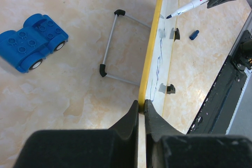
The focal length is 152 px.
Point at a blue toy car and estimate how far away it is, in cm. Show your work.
Location: (28, 42)
Edge pixels: (6, 60), (54, 22)
Size in the image = sqrt((54 - 6)^2 + (60 - 22)^2) = 61 px
Real size: about 9.4 cm
Depth = focal length * real size / size in the image = 152 * 9.4 / 61 = 23.4 cm
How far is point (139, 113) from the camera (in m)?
0.109
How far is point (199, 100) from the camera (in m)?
0.425
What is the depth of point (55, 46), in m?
0.244
